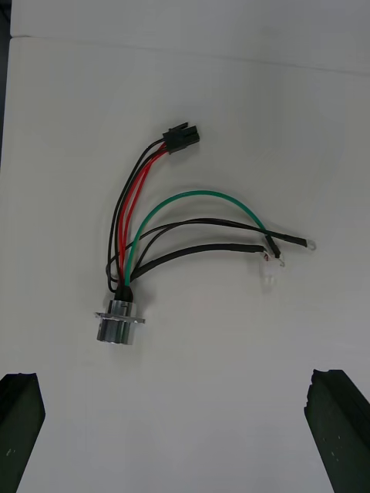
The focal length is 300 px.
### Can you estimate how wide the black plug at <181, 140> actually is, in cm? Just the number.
1.7

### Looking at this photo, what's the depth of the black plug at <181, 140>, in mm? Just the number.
214

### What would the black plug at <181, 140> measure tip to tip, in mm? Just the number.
25

